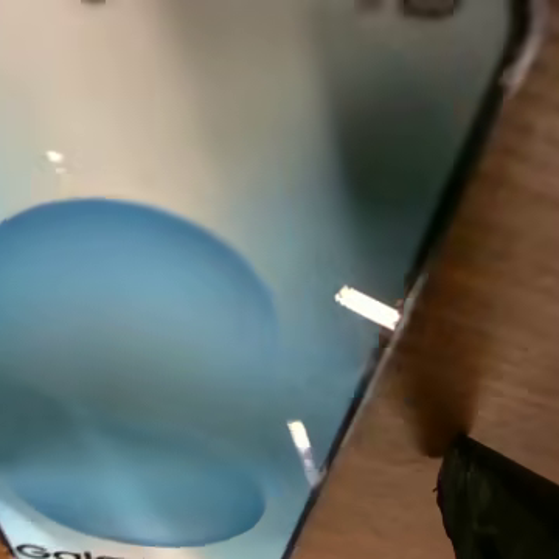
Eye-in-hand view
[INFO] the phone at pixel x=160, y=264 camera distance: 68 mm
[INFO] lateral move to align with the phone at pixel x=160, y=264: left by 5 mm
